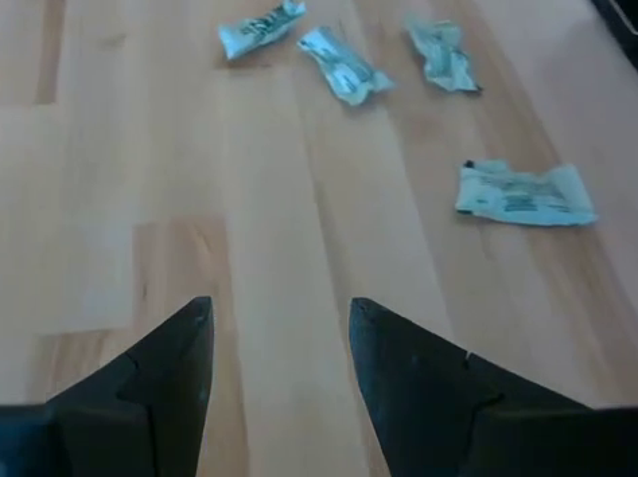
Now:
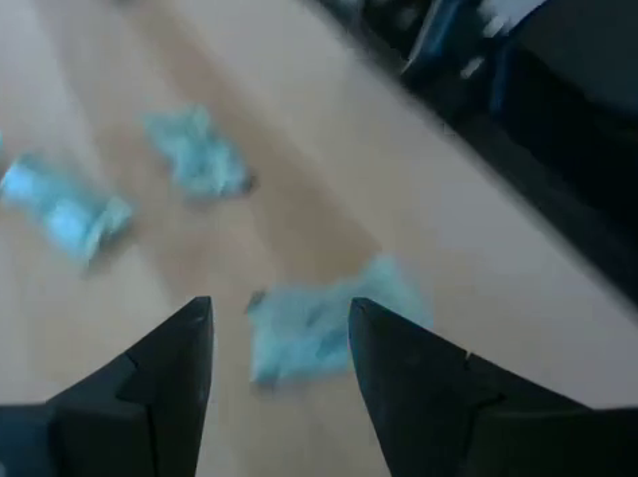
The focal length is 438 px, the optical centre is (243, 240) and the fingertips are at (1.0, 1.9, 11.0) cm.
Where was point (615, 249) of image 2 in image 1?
out of view
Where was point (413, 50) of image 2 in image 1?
out of view
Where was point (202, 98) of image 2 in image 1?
[452, 20]
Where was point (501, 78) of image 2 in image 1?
out of view
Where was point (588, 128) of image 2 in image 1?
out of view
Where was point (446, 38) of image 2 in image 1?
out of view
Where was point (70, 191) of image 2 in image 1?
[350, 58]
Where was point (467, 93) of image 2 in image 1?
out of view
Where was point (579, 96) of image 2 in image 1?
out of view
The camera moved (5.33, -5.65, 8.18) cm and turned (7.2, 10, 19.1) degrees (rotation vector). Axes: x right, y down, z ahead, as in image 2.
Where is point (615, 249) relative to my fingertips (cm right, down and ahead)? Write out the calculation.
In image 1: out of view, so can't triangulate
Depth by eye ≈ 15.9 cm
Right of the camera ≈ 13.7 cm
Down from the camera ≈ 0.3 cm
Offset = (right, down, depth) − fingertips = (13.7, 0.3, 15.9) − (1.0, 1.9, 11.0) = (12.7, -1.6, 4.9) cm
Between the fingers? no
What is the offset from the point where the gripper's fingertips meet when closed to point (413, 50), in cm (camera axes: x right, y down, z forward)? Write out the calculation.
In image 1: out of view, so can't triangulate
Depth by eye ≈ 18.5 cm
Right of the camera = (x − centre x) × depth ÷ focal length = (413 − 243) × 18.5 ÷ 438 = 7.2 cm
Down from the camera = (y − centre y) × depth ÷ focal length = (50 − 240) × 18.5 ÷ 438 = -8.0 cm
Offset = (right, down, depth) − fingertips = (7.2, -8.0, 18.5) − (1.0, 1.9, 11.0) = (6.2, -9.9, 7.5) cm
Between the fingers? no
